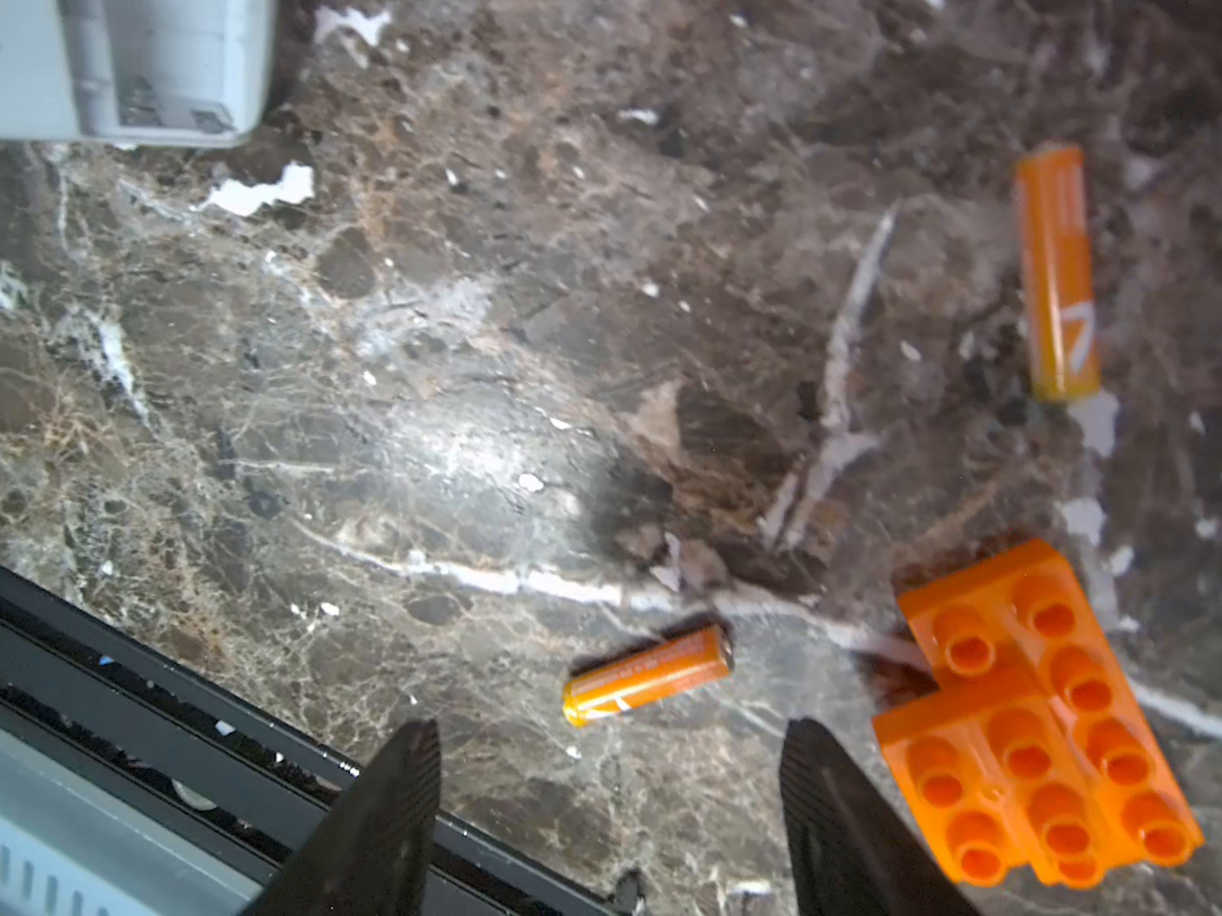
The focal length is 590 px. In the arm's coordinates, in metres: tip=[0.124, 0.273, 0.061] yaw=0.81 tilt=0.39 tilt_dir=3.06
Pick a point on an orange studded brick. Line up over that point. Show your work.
Orange studded brick: at (1032, 722)
Spot straight below the gripper: (652, 599)
Offset right in the picture ≈ 0.076 m
Offset up in the picture ≈ -0.006 m
Picture right, in the arm's axes = (cos(yaw), sin(yaw)) = (cos(0.81), sin(0.81)) = (0.689, 0.724)
Picture up, in the arm's axes = (-sin(yaw), cos(yaw)) = (-0.724, 0.689)
Move = offset right * picture right + offset up * picture up = 0.076 * (0.689, 0.724) + (-0.006) * (-0.724, 0.689) = (0.057, 0.051) m
Goal = tip + move = (0.124, 0.273) + (0.057, 0.051) = (0.181, 0.324) m
Distance to move = sqrt(0.057^2 + 0.051^2) = 0.076 m
Lined up already (within 0.02 m)? 0.076 >= 0.02, so no
